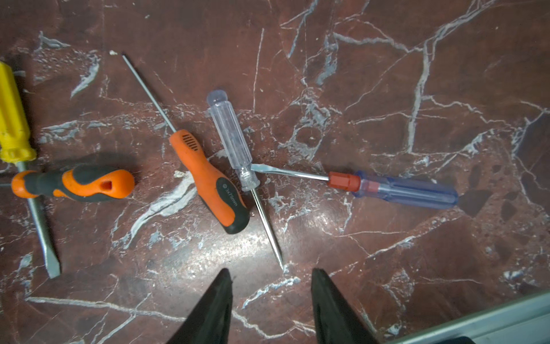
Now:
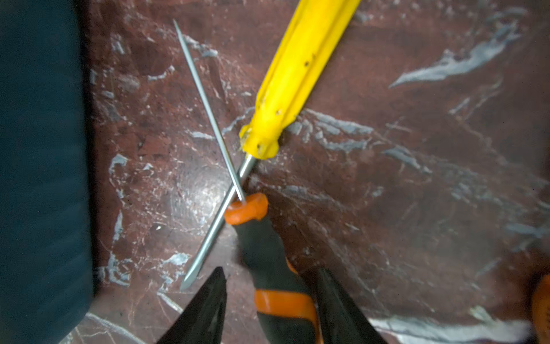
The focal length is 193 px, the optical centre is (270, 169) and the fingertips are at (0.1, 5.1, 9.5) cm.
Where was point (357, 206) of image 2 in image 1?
[95, 159]
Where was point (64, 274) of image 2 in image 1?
out of view
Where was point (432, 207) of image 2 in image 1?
[123, 138]
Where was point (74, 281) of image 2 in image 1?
out of view
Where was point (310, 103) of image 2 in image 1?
[42, 124]
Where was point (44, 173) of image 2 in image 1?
out of view
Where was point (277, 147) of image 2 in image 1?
[27, 151]
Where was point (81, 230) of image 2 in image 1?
out of view
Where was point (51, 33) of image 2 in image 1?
out of view
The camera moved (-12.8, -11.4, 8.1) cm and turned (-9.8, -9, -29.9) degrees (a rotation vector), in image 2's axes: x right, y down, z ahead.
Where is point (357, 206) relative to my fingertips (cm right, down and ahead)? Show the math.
In image 1: (95, 159)
Lens distortion: small
Without the rotation = (95, 159) rotated by (9.8, 9, 29.9) degrees = (168, 55)
Parallax in x = 168 − 357 = -189 px
Pixels from centre = 168 − 270 = -102 px
Depth = (focal length × move right − pixels from centre × move ahead) / parallax = (193 × (-12.8) − (-102) × 8.1) / (-189) = (-2470.4 − (-826.2)) / (-189) = -1644.2 / (-189) = 8.7 cm
Right of the camera = (x − centre x) × depth / focal length = (357 − 270) × 8.7 / 193 = 3.9 cm
Down from the camera = (y − centre y) × depth / focal length = (206 − 169) × 8.7 / 193 = 1.7 cm
From the fingertips = (right, down, depth) − fingertips = (3.9, 1.7, 8.7) − (0.1, 5.1, 9.5) = (3.8, -3.4, -0.8) cm
Is that point where the fingertips would close? no
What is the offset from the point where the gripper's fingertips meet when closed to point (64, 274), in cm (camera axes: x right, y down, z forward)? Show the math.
In image 1: out of view, so can't triangulate
Estimated depth ≈ 10.5 cm
Right of the camera ≈ -11.2 cm
Down from the camera ≈ 5.4 cm
From the fingertips = (right, down, depth) − fingertips = (-11.2, 5.4, 10.5) − (0.1, 5.1, 9.5) = (-11.3, 0.3, 1.0) cm
Is that point where the fingertips would close? no
